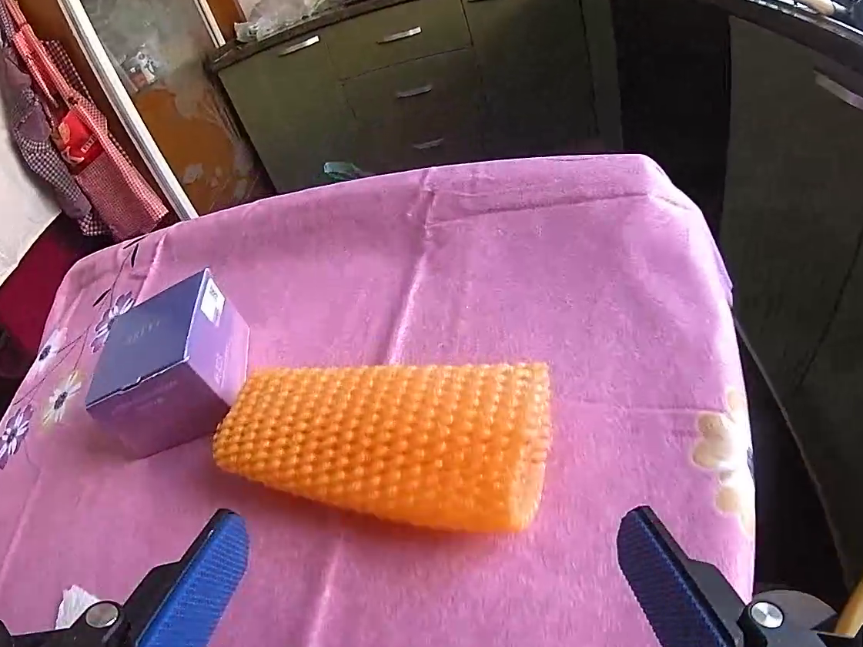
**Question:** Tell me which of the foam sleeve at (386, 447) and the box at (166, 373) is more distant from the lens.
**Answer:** the box

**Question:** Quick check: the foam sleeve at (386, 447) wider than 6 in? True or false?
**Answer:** false

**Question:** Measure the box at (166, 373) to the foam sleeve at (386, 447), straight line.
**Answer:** roughly 4.6 in

